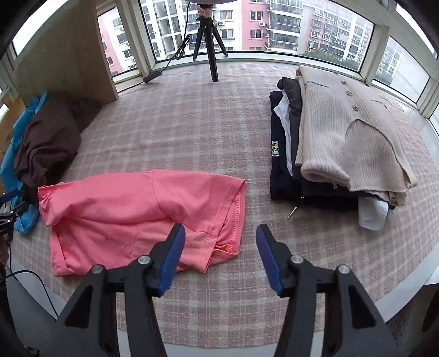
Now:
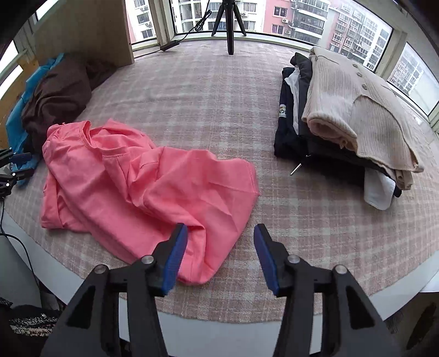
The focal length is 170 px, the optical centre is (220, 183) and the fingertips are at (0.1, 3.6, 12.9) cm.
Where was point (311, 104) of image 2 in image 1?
[304, 149]
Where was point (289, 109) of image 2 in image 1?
[282, 146]
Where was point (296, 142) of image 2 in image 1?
[291, 185]
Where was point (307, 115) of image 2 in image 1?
[301, 163]
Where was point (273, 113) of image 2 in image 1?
[265, 151]
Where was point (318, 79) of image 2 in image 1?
[309, 115]
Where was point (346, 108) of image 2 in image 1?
[339, 147]
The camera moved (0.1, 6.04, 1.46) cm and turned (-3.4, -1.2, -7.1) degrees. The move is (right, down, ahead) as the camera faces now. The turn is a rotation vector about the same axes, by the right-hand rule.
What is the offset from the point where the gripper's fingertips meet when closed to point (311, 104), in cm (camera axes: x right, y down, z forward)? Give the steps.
In image 1: (304, 149)
Lens distortion: too large to triangulate
Estimated depth ≈ 18.9 cm
Right of the camera ≈ 12.5 cm
Down from the camera ≈ -10.8 cm
From the fingertips = (right, down, depth) - fingertips = (12.5, -10.8, 18.9) - (0.1, 3.6, 12.9) = (12.4, -14.4, 6.0) cm
Between the fingers? no
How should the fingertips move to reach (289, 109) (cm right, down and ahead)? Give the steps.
In image 1: (282, 146)
Lens distortion: too large to triangulate
Estimated depth ≈ 25.3 cm
Right of the camera ≈ 11.9 cm
Down from the camera ≈ -12.6 cm
From the fingertips = (right, down, depth) - fingertips = (11.9, -12.6, 25.3) - (0.1, 3.6, 12.9) = (11.8, -16.2, 12.4) cm
Between the fingers? no
